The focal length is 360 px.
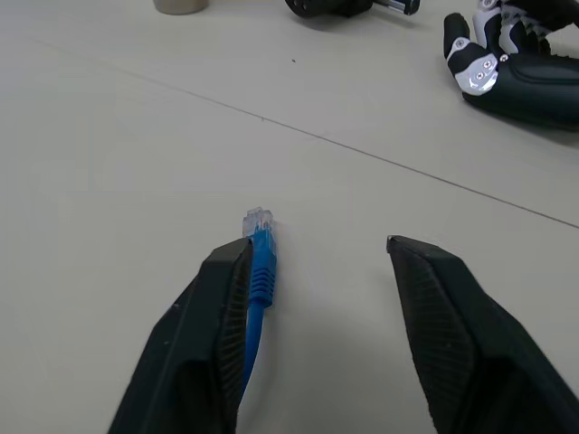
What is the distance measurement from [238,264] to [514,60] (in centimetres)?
23.4

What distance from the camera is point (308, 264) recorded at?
0.138 m

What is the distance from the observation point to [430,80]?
0.262 meters

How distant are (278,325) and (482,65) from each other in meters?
0.217

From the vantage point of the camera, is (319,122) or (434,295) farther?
(319,122)

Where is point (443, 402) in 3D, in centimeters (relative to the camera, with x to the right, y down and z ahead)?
(3.0, 3.6, 6.8)

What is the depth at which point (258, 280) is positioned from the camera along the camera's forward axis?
0.123 m

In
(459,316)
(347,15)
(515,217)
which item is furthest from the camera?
(347,15)

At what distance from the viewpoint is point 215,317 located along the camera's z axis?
64 mm

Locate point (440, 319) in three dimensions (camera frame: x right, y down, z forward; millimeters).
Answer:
(29, 20, 68)

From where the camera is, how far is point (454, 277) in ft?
0.237

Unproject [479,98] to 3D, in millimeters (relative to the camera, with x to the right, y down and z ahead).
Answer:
(125, -78, 229)

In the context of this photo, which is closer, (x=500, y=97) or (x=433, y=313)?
(x=433, y=313)

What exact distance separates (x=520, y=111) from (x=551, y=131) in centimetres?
2.9

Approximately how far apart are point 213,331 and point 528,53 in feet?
0.858

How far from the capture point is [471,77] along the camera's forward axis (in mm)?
232

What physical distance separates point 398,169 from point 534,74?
109mm

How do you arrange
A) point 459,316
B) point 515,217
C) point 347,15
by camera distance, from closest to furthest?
point 459,316
point 515,217
point 347,15

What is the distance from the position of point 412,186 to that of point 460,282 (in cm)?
11.8

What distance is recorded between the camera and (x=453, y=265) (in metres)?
0.076

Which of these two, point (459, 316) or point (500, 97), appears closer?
point (459, 316)

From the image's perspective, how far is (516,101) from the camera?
21.7cm

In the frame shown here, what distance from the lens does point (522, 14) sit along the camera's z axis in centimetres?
24.1
